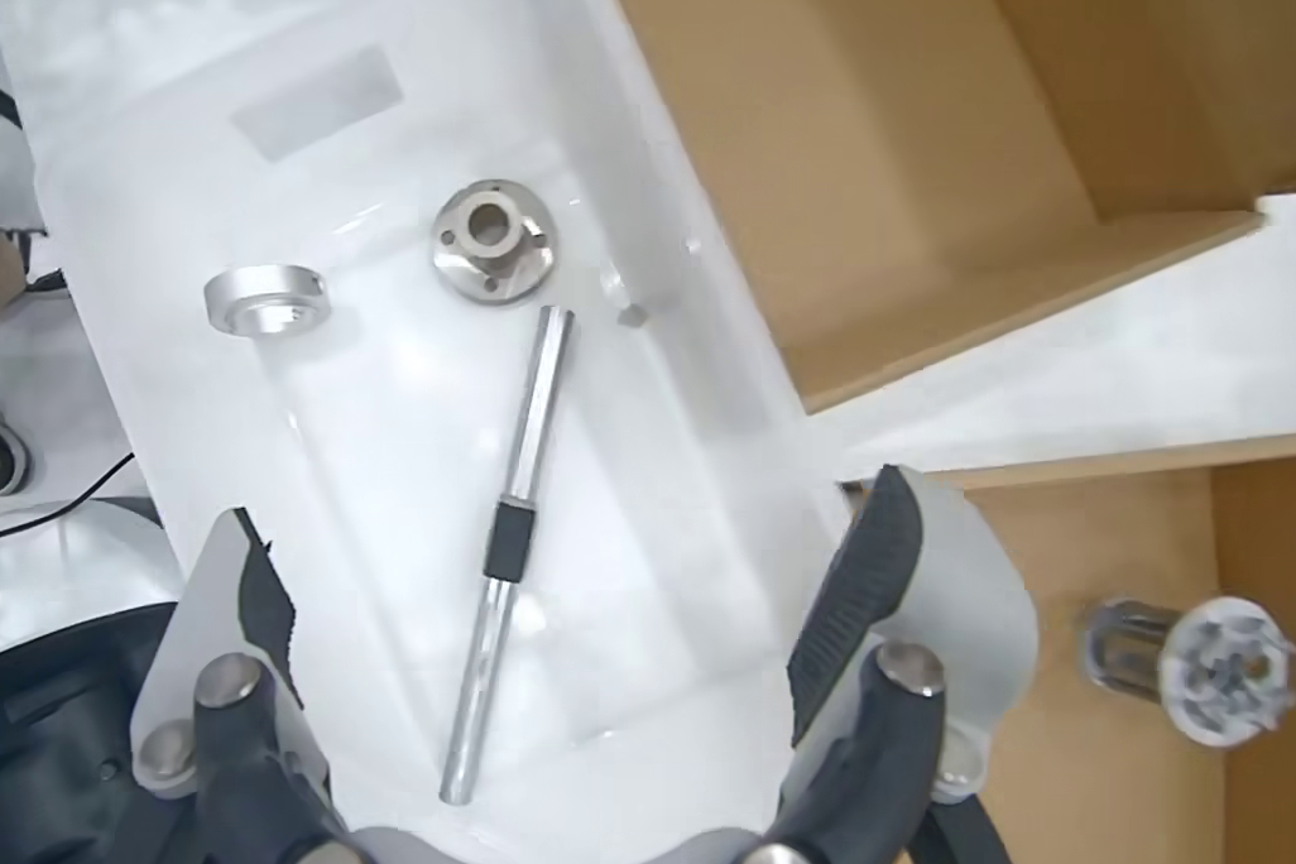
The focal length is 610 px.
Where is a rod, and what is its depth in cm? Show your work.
Pixel: (510, 541)
Endpoints: (458, 804), (555, 307)
Span in the image = √((555 − 458)² + (804 − 307)²) = 506 px
True span ≈ 22.1 cm
Distance = focal length × true span ÷ span in the image = 610 × 22.1 ÷ 506 = 26.6 cm
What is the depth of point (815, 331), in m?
0.272
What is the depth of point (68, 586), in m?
0.531
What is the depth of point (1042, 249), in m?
0.269
